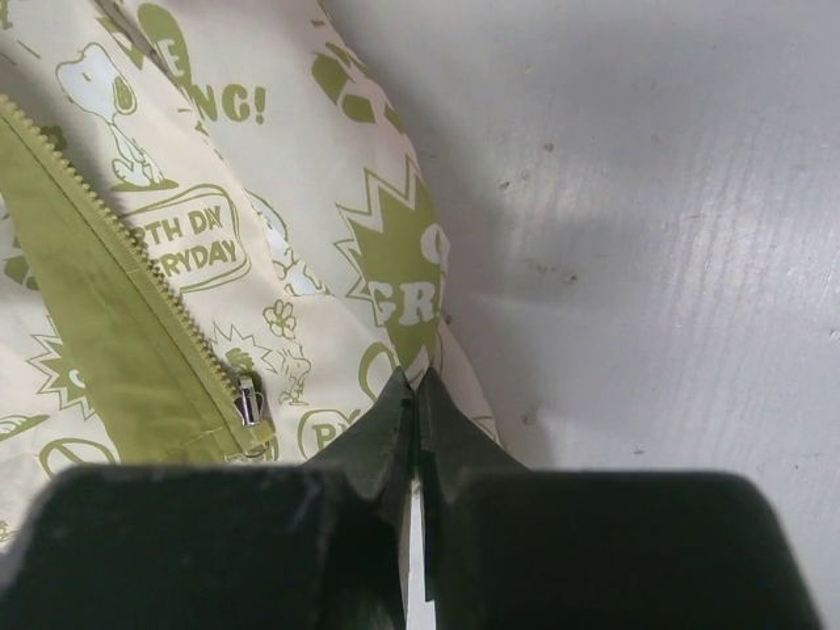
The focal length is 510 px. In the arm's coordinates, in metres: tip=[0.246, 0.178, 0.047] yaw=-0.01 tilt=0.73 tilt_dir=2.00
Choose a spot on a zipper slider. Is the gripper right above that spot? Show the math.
Zipper slider: at (246, 397)
Spot straight below the gripper: (436, 361)
Error right in the picture ≈ -0.076 m
Error up in the picture ≈ -0.023 m
Picture right, in the arm's axes = (cos(yaw), sin(yaw)) = (cos(-0.01), sin(-0.01)) = (1.000, -0.010)
Picture up, in the arm's axes = (-sin(yaw), cos(yaw)) = (0.010, 1.000)
Move = error right × picture right + error up × picture up = -0.076 × (1.000, -0.010) + (-0.023) × (0.010, 1.000) = (-0.076, -0.022) m
New position = tip + move = (0.246, 0.178) + (-0.076, -0.022) = (0.170, 0.156) m
Length of the move = √((-0.076)² + (-0.022)²) = 0.079 m
Lined up (within 0.02 m)? 0.079 ≥ 0.02, so no
